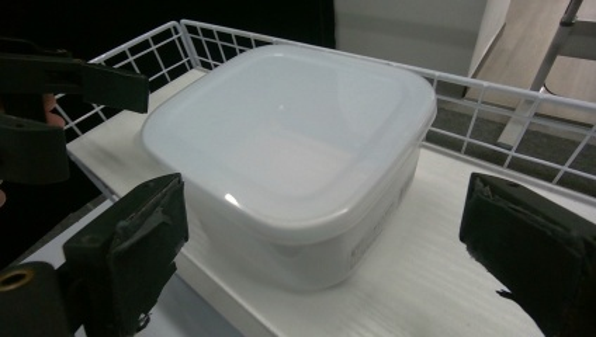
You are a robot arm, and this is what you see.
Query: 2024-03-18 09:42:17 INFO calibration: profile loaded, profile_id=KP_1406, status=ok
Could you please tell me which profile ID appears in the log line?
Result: The profile ID in the log line is KP_1406.
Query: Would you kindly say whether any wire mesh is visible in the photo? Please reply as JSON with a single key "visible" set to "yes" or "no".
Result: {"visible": "yes"}
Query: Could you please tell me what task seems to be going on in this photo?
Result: Gripping a plastic container
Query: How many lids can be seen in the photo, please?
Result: One lid
Query: Are the camera and the container near <287, 148> less than 200 millimeters apart? Write 1 for yes and 0 for no.
Result: 1
Query: The spot at <152, 236> closer than 48 millimeters to the lens? Write 1 for yes and 0 for no.
Result: 0
